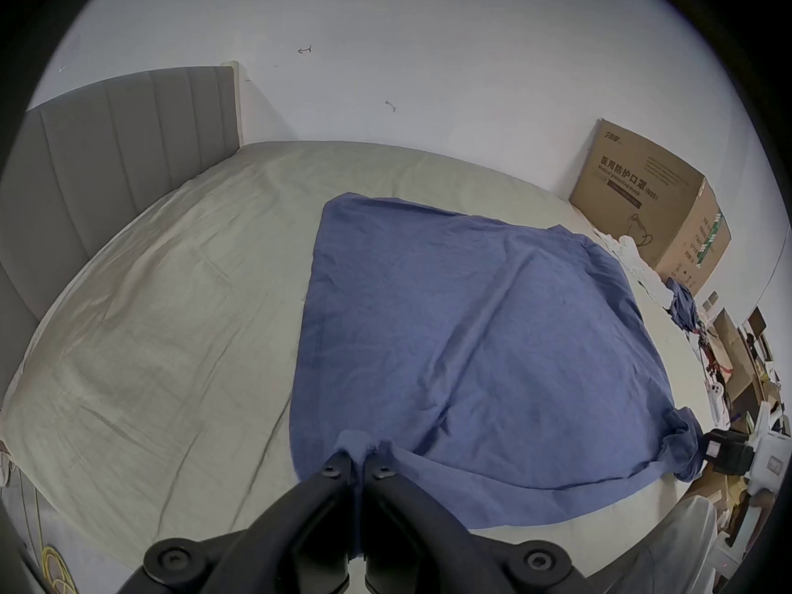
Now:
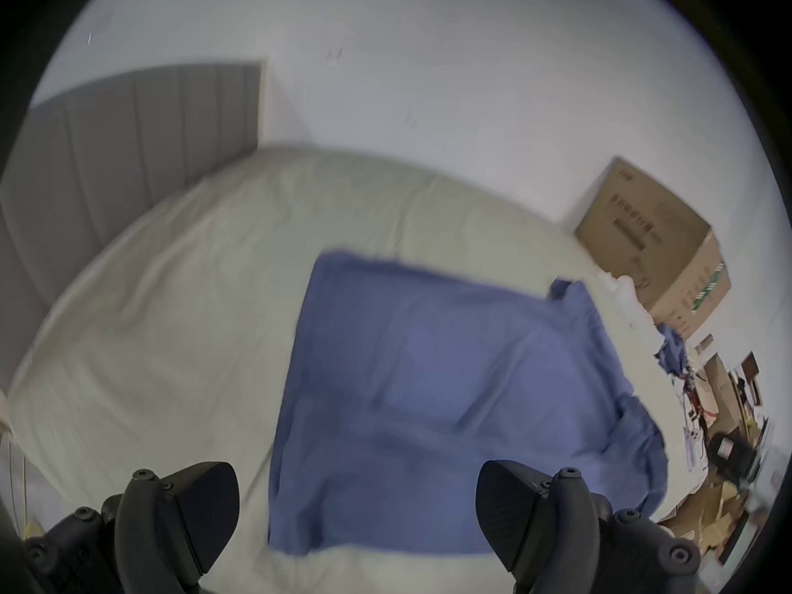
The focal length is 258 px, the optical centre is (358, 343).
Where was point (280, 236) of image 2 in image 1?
[269, 215]
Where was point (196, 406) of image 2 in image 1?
[187, 392]
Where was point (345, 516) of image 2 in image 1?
hidden
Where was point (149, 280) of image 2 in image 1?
[137, 275]
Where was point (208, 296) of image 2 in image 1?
[197, 279]
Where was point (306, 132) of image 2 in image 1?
[286, 129]
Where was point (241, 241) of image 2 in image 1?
[229, 225]
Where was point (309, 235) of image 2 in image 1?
[300, 211]
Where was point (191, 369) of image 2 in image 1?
[180, 354]
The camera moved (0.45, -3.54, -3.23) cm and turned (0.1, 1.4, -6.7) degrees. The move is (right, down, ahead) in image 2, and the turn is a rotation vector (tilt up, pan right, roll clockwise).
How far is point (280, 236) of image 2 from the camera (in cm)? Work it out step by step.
Match in image 1: (269, 215)
Lens distortion: too large to triangulate
Depth by eye ≈ 36.3 cm
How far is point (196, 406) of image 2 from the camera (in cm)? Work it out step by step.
Match in image 1: (187, 392)
Lens distortion: too large to triangulate
Depth by eye ≈ 20.4 cm
